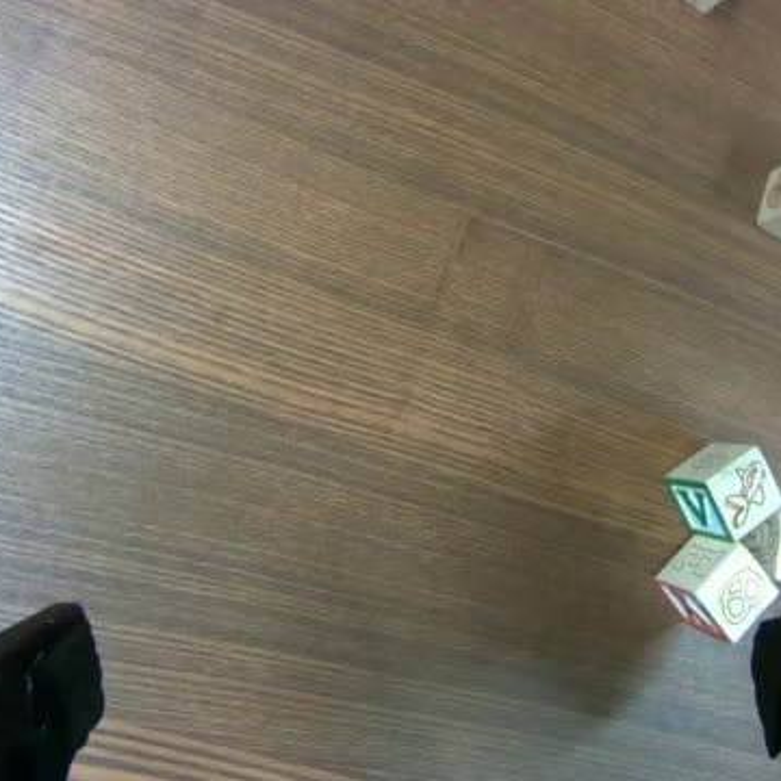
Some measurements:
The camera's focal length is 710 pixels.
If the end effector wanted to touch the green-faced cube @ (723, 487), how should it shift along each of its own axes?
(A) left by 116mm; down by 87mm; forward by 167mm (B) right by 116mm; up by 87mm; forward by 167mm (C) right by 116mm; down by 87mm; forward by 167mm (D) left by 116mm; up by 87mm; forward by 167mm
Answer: C
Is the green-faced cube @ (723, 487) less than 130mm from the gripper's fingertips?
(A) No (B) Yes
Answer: A
